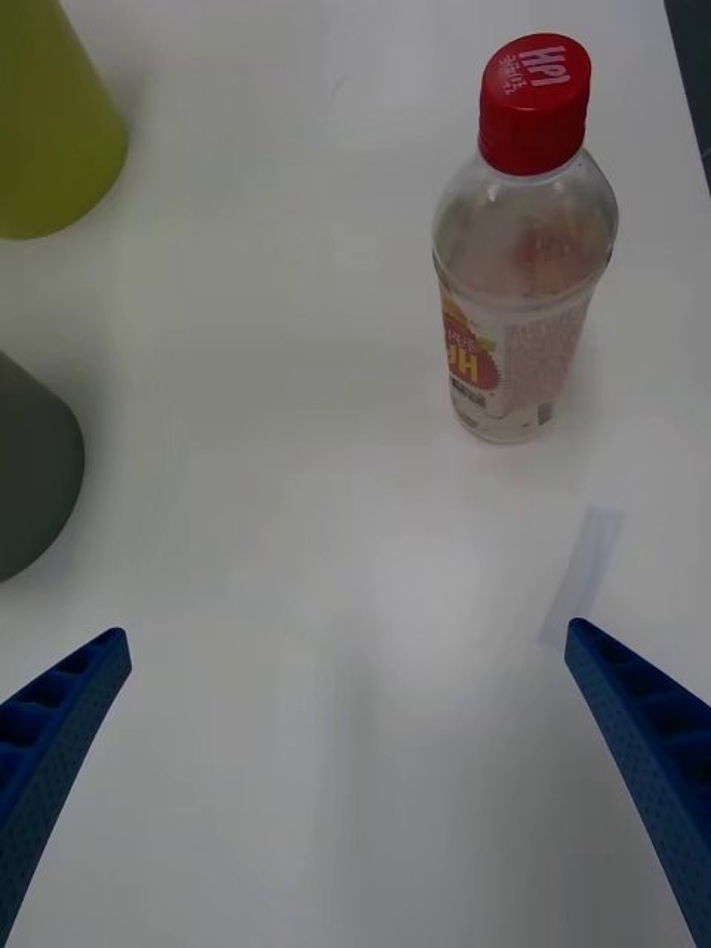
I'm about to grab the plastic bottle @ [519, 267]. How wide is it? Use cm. approximately 6.5 centimetres
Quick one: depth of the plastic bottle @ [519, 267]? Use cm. approximately 20.2 centimetres
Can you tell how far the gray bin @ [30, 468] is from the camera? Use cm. approximately 35.2 centimetres
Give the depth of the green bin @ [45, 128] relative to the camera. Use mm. approximately 413 millimetres
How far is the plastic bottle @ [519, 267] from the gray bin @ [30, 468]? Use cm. approximately 30.3 centimetres
